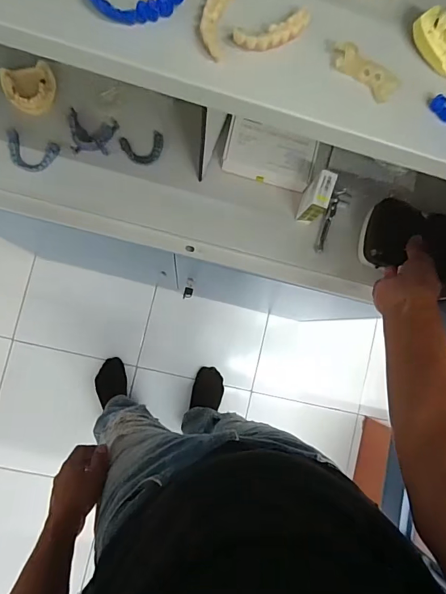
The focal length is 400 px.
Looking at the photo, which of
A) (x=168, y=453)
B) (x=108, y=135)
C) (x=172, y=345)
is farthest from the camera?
(x=172, y=345)

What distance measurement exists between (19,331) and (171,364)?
0.496 metres

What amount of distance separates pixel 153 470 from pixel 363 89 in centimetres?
48.8

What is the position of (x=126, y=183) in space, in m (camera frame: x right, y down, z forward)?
(-0.142, -0.167, 0.604)

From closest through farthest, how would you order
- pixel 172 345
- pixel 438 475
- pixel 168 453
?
pixel 438 475 < pixel 168 453 < pixel 172 345

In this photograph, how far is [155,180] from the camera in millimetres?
613

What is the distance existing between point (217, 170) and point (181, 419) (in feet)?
2.912

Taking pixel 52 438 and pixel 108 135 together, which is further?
pixel 52 438

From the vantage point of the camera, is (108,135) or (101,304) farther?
(101,304)

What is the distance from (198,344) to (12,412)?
64.5 centimetres

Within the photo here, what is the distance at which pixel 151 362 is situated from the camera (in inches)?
50.89

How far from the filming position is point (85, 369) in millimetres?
1449

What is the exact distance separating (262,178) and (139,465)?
1.544 feet

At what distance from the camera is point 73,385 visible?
1.434m

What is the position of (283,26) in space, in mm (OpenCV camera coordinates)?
(36, -158, 238)

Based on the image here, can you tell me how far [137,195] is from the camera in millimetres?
611

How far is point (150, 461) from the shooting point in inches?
22.43

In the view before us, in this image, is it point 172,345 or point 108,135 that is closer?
point 108,135

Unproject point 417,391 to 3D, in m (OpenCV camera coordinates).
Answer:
(0.206, 0.101, 0.413)

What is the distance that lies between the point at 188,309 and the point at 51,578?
896mm

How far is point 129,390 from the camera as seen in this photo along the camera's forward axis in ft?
4.179

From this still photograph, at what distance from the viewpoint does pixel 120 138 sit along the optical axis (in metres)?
0.625

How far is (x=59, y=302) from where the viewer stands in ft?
4.473
